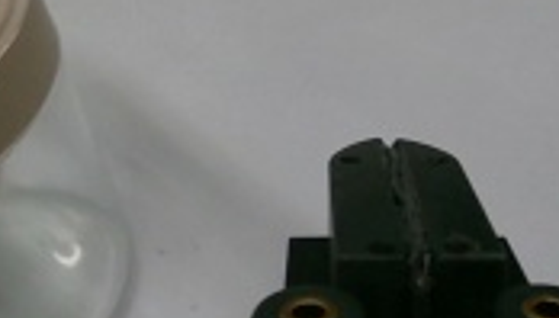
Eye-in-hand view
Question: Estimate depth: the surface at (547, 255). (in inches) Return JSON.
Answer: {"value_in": 7.8}

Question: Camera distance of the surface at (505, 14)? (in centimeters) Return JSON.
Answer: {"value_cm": 27.3}

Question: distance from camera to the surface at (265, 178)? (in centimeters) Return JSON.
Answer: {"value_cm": 22.5}

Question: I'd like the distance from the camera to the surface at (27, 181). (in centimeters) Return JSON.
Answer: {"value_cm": 23.2}

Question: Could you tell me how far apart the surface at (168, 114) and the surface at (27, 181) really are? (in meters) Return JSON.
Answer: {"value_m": 0.051}

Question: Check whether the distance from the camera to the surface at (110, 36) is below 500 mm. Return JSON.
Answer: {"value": true}

